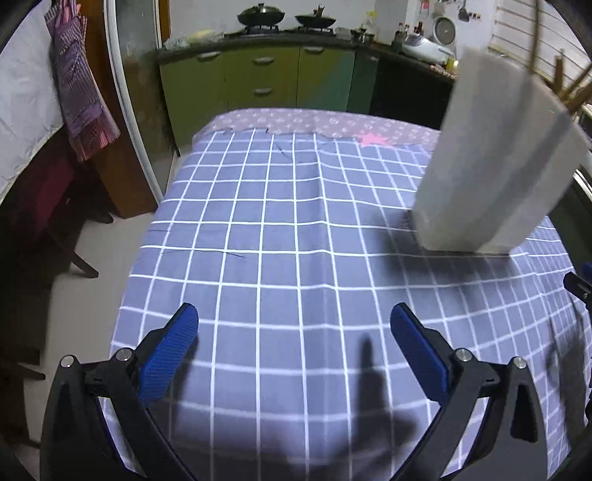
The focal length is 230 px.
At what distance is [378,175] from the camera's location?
9.18 inches

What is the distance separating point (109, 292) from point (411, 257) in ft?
4.00

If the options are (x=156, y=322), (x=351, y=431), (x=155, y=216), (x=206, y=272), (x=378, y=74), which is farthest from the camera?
(x=378, y=74)

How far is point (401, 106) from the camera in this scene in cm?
102.5

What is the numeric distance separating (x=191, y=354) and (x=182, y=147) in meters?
1.71

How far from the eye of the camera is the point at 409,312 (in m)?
0.10

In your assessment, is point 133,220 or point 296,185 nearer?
point 296,185

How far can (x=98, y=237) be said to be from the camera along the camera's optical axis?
102.8cm

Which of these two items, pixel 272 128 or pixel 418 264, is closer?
pixel 418 264

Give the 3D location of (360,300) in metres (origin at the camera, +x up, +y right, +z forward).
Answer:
(-0.039, 0.043, 0.147)

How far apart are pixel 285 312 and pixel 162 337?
0.08 m

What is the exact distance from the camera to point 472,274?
16.1 centimetres

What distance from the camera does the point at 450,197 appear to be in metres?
0.13

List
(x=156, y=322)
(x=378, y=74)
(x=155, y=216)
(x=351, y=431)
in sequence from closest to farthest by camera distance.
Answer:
(x=351, y=431), (x=156, y=322), (x=155, y=216), (x=378, y=74)

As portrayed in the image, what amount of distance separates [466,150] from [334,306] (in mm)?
132

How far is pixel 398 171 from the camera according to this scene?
0.799 feet

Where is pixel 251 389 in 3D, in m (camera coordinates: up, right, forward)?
(-0.083, -0.025, 0.110)

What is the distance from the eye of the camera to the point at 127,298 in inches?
5.31

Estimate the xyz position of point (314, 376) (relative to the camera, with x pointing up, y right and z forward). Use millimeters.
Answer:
(-77, 10, 116)

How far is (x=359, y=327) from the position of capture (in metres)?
0.14

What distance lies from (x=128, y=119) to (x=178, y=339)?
1.03m

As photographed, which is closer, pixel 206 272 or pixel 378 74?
pixel 206 272

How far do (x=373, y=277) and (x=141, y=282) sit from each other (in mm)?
170
